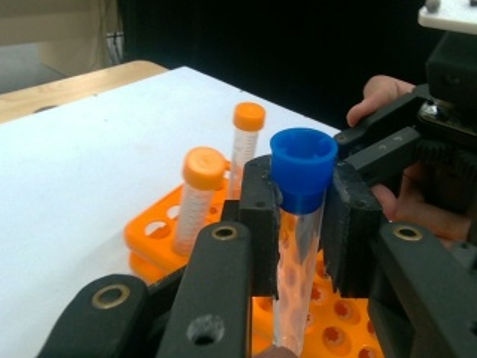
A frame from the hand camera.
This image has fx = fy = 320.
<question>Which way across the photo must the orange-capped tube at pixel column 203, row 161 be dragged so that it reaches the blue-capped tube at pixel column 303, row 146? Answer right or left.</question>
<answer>right</answer>
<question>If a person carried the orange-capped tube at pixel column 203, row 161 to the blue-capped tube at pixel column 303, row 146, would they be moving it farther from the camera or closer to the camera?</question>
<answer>closer</answer>
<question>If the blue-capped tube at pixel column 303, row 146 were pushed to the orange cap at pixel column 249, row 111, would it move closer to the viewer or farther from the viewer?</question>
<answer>farther</answer>
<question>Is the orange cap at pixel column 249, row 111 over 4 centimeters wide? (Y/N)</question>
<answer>N</answer>
